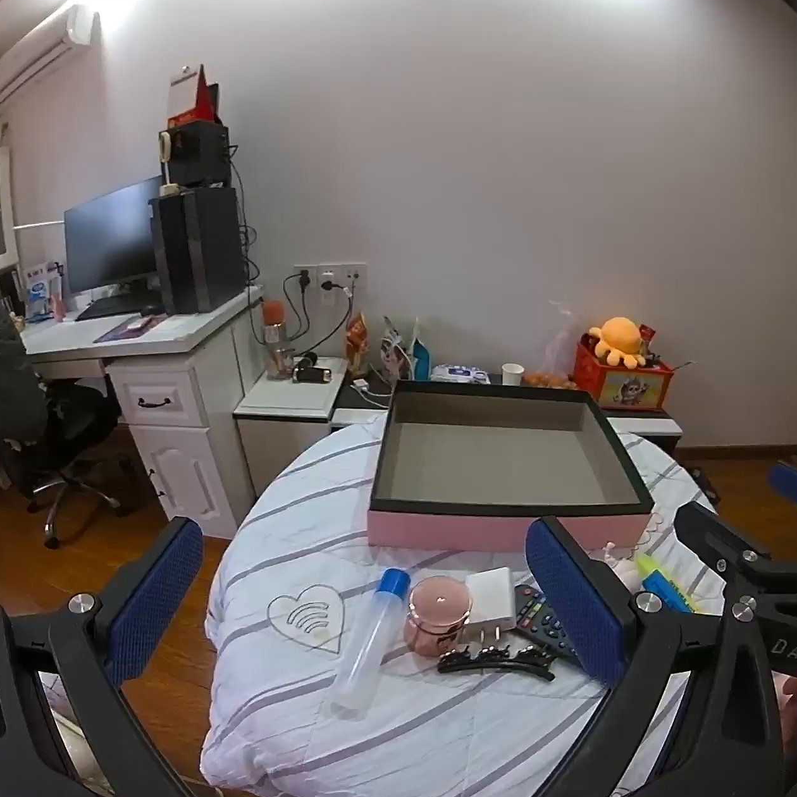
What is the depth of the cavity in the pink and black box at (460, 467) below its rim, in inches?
2

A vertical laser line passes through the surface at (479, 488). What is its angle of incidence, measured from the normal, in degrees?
1

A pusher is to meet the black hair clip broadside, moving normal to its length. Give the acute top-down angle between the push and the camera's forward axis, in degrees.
10

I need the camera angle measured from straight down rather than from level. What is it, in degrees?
61

